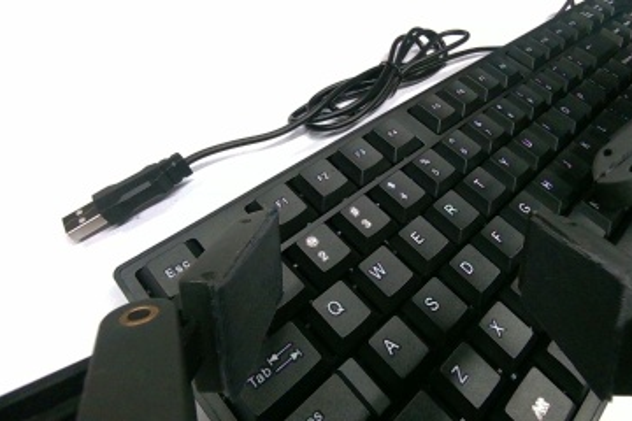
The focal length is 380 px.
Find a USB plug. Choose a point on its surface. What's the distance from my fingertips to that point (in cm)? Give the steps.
Where the fingertips would meet: pixel (401, 235), depth: about 11.4 cm
USB plug: pixel (122, 199), depth: about 13.7 cm
Forward = object depth - fingertip depth = 13.7 - 11.4 = 2.3 cm
Right of the fingertips: about -9.9 cm
Down from the fingertips: about -1.2 cm
Total distance = sqrt(forward^2 + right^2 + down^2) = sqrt(2.3^2 + (-9.9)^2 + (-1.2)^2) = 10.2 cm
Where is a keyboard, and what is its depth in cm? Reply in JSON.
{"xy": [406, 339], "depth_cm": 11.1}
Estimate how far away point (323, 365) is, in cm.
10.5
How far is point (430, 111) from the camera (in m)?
0.17
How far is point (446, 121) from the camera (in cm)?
17.0
